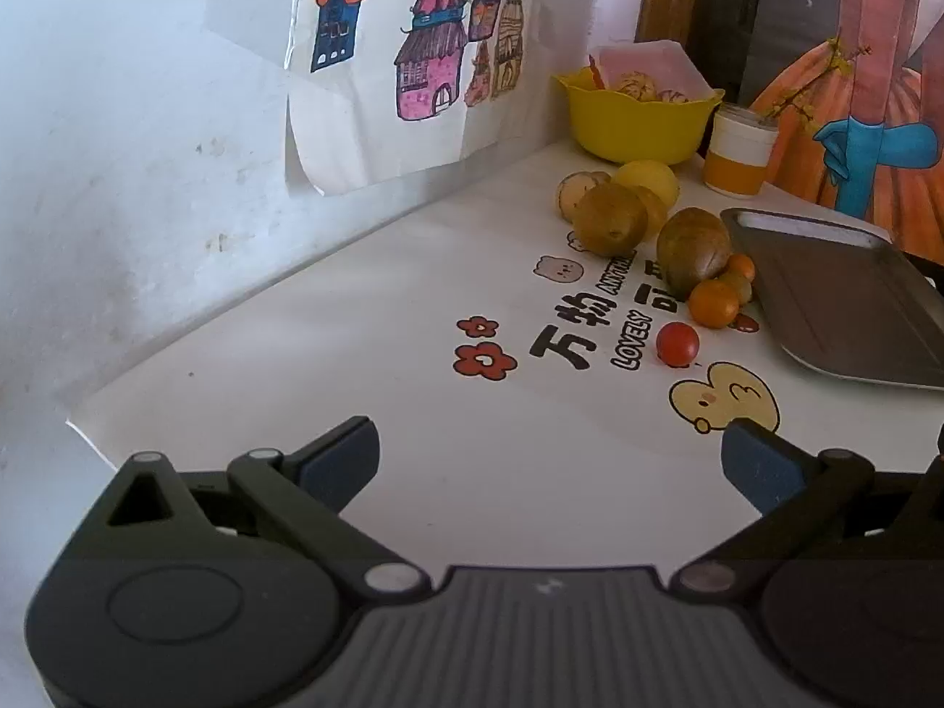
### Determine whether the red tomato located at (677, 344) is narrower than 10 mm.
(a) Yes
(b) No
(b) No

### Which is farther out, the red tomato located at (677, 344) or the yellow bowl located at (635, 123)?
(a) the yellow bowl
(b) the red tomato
(a) the yellow bowl

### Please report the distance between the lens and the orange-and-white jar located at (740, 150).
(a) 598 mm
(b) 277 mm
(a) 598 mm

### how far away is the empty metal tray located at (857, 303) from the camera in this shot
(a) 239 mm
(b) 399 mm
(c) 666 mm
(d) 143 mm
(b) 399 mm

